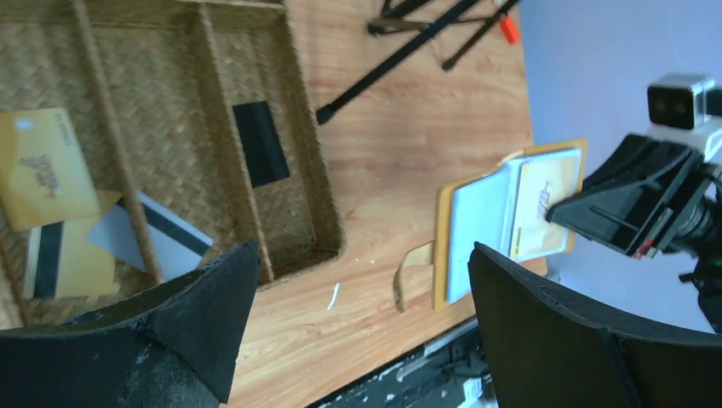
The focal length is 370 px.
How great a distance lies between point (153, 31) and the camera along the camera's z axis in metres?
0.327

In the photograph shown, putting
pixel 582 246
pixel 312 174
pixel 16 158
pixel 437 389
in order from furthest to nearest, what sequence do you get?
pixel 582 246, pixel 437 389, pixel 312 174, pixel 16 158

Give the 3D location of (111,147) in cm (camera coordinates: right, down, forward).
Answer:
(-19.9, -4.7, 28.3)

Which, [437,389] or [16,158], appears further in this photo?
[437,389]

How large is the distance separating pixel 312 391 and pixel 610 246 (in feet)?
1.114

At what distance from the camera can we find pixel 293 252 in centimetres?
40.7

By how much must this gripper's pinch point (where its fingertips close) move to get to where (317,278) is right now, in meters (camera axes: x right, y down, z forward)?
(-0.057, 0.065, 0.278)

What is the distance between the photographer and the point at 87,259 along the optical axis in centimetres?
28.9

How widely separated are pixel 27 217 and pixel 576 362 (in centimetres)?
35.2

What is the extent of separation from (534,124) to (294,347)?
688 mm

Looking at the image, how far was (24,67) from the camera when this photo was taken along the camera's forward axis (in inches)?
10.71

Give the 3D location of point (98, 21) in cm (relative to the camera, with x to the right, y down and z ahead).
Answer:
(-21.8, -15.1, 29.4)

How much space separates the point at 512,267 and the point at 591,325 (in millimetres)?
43

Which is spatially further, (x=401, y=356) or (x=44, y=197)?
(x=401, y=356)

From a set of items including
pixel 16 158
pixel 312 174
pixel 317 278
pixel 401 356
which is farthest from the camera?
pixel 401 356

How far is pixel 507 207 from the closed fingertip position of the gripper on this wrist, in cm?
17.8

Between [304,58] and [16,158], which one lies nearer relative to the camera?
[16,158]

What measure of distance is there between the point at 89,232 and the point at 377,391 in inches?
14.67

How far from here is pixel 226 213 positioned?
362 mm

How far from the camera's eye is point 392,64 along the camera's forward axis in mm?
371

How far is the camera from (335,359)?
1.440 ft

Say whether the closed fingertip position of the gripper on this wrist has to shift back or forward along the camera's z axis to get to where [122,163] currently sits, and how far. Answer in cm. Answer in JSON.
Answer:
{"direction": "forward", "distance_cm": 11.4}

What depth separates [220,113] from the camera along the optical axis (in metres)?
0.324

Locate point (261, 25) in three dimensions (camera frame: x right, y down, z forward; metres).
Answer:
(-0.107, -0.184, 0.370)

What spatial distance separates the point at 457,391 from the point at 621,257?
0.438 metres

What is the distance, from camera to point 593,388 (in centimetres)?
6.8

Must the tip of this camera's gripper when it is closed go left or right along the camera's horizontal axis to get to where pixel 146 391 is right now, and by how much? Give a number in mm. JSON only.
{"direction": "left", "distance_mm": 42}
